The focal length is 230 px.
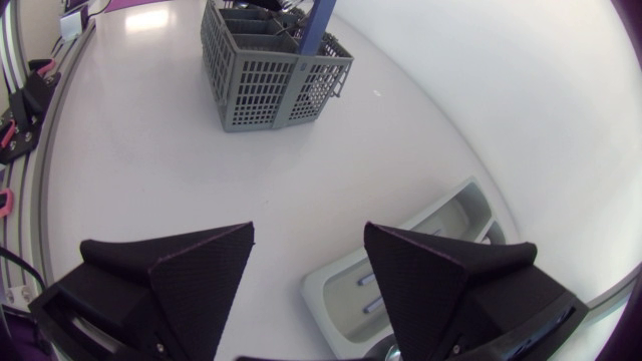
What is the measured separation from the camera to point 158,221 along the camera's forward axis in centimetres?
18.3

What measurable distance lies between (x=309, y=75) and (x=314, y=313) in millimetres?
243

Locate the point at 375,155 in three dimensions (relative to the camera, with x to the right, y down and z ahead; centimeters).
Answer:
(10.1, -2.1, 35.1)

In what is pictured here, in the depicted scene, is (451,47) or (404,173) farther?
(451,47)

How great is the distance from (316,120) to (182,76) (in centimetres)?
23.1

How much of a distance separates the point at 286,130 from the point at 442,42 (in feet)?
1.951

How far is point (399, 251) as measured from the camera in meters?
0.076

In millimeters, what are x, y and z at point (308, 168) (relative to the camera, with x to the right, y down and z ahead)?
(-4, 0, 287)

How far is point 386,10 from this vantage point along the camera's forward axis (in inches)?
25.25

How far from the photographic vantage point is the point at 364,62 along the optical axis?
0.571 m

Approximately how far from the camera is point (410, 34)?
0.611 m

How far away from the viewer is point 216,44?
23.6 cm

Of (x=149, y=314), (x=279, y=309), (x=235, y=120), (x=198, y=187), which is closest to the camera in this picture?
(x=149, y=314)

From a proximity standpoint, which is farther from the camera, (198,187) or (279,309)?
(198,187)

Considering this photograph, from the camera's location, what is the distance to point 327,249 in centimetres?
23.4

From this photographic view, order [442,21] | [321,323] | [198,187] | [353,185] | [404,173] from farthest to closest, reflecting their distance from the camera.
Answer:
[442,21], [404,173], [353,185], [198,187], [321,323]

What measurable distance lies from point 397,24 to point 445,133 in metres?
0.425

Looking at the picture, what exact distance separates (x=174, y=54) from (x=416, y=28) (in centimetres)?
69.8

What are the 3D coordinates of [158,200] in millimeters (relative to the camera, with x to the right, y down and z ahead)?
(-156, 32, 194)

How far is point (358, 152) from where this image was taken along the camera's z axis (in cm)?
33.9

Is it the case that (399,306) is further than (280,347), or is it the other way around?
(280,347)

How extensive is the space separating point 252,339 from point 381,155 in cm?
31.2

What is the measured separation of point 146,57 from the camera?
0.298m
